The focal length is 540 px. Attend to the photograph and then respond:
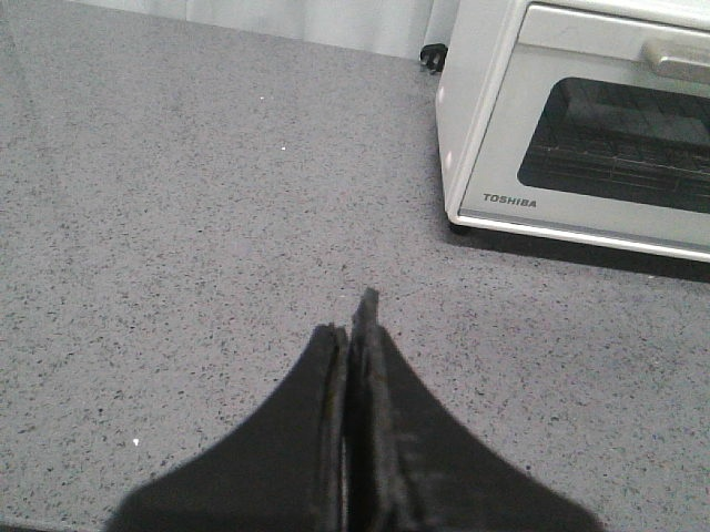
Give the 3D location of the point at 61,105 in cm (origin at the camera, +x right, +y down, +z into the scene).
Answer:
(-28.2, -13.0, 52.5)

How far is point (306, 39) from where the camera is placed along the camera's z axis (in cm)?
72.9

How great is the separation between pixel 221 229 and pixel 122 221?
2.89 inches

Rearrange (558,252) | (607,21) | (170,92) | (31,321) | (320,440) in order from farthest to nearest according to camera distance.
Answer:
1. (170,92)
2. (558,252)
3. (31,321)
4. (607,21)
5. (320,440)

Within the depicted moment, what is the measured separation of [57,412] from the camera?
29.6cm

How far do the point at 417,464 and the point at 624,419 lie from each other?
0.325 metres

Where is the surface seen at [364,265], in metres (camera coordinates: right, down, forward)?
(0.006, 0.018, 0.415)

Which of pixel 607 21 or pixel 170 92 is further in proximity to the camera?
pixel 170 92

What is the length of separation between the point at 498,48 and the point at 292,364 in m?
0.235

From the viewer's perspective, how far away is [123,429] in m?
0.294

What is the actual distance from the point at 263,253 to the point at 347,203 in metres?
0.098

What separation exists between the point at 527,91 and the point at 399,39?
0.411 metres

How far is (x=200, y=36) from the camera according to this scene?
0.694 meters

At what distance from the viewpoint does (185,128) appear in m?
0.526

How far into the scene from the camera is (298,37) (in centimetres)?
72.8

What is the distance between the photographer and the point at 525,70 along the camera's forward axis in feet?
1.130

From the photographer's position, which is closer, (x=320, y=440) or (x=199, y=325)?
(x=320, y=440)

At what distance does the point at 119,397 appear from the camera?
30.7 cm

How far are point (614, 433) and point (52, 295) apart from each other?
0.362 meters

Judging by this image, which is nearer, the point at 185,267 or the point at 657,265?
the point at 185,267

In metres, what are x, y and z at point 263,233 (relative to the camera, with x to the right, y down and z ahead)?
(-0.073, -0.006, 0.427)

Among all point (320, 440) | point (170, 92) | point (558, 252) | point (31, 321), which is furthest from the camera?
point (170, 92)

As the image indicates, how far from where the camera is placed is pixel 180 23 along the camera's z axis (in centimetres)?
71.3
